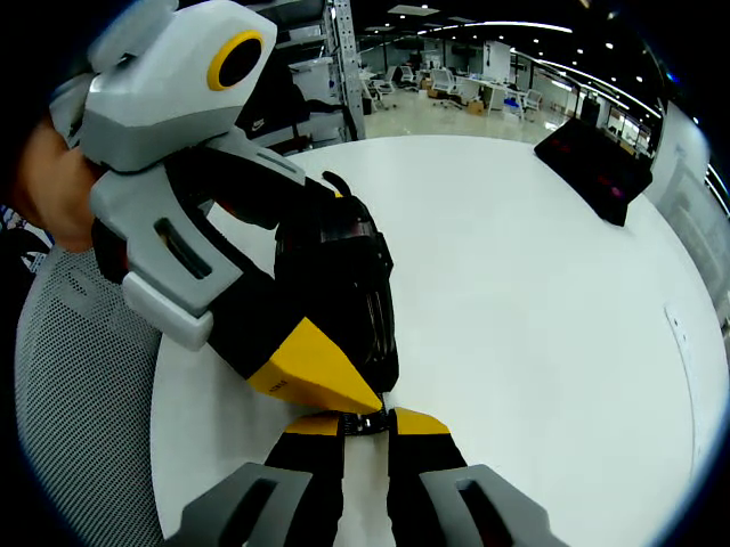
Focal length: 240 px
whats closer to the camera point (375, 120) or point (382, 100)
Point (375, 120).
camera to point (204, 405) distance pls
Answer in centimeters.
13.3 centimeters.
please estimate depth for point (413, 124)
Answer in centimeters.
238.2 centimeters.
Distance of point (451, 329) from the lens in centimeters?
15.4 centimeters.
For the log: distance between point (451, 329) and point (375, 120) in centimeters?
332.8 centimeters.
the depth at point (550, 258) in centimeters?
18.0 centimeters.
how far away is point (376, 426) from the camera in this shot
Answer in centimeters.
10.9 centimeters.
